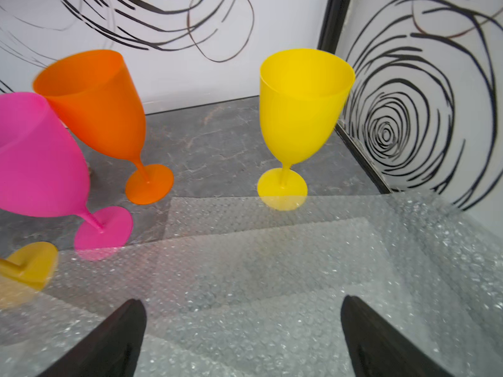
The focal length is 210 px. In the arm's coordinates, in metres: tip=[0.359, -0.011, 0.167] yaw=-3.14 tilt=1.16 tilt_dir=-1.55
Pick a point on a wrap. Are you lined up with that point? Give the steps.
Wrap: at (241, 260)
Going straight down, the gripper lands at: (250, 345)
Gap right in the image ≈ -0.010 m
Gap up in the image ≈ 0.080 m
Image right, in the arm's axes = (cos(yaw), sin(yaw)) = (cos(-3.14), sin(-3.14)) = (-1.000, -0.002)
Image up, in the arm's axes = (-sin(yaw), cos(yaw)) = (0.002, -1.000)
Move = gap right × image right + gap up × image up = -0.010 × (-1.000, -0.002) + 0.080 × (0.002, -1.000) = (0.010, -0.080) m
Goal = tip + move = (0.359, -0.011) + (0.010, -0.080) = (0.369, -0.091) m
Length of the move = √(0.010² + (-0.080)²) = 0.081 m
Lined up (within 0.02 m)? 0.081 ≥ 0.02, so no
